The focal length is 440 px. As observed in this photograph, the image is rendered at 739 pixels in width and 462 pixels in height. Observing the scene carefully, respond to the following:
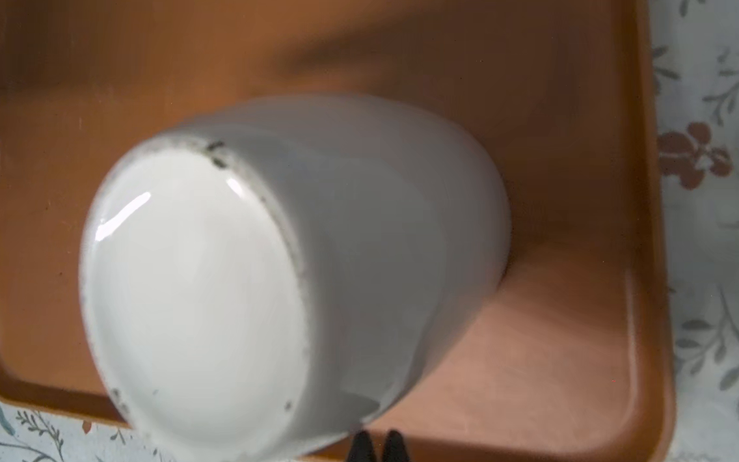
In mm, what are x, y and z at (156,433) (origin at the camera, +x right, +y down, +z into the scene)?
(-44, 38, 93)

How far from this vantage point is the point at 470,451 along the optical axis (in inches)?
6.42

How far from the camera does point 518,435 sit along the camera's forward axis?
156 millimetres

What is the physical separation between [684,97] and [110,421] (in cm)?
28.2

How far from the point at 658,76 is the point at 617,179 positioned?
31 millimetres

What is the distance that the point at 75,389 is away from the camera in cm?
26.3

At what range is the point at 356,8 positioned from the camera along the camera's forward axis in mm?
162

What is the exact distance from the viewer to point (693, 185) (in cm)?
12.7

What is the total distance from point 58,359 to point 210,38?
8.01 inches

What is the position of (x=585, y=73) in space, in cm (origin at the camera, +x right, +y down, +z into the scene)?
(6.7, -4.6, 13.2)

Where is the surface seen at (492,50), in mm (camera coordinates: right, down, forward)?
(41, -57, 143)

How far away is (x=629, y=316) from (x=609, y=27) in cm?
8.4

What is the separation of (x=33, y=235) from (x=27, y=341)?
64mm

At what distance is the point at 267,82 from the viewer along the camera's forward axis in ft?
0.598

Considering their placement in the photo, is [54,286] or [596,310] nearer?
[596,310]

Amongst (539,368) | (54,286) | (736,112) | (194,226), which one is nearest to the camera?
(194,226)

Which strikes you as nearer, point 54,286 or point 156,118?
point 156,118

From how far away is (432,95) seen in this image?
154mm

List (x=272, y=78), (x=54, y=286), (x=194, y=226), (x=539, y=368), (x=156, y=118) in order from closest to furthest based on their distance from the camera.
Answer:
(x=194, y=226)
(x=539, y=368)
(x=272, y=78)
(x=156, y=118)
(x=54, y=286)

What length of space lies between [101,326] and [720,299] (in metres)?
0.164

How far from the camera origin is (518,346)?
0.499ft

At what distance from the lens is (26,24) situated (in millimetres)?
247

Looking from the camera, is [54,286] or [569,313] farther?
[54,286]
